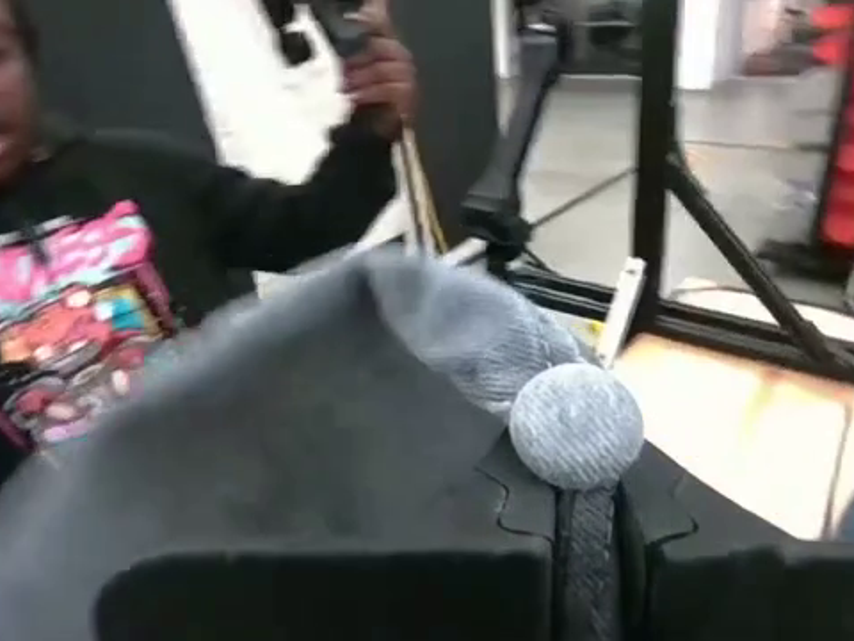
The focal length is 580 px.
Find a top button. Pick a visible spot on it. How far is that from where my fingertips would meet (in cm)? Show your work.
Where the fingertips would meet: pixel (558, 420), depth ≈ 10.9 cm
Top button: pixel (575, 424), depth ≈ 7.6 cm
Ahead = object depth - fingertip depth = 7.6 - 10.9 = -3.3 cm
Right of the fingertips ≈ -0.1 cm
Down from the fingertips ≈ -0.5 cm
Total distance = √(ahead² + right² + down²) = √((-3.3)² + (-0.1)² + (-0.5)²) = 3.3 cm
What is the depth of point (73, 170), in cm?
51.5
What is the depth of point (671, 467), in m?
0.075
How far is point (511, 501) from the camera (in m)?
0.066
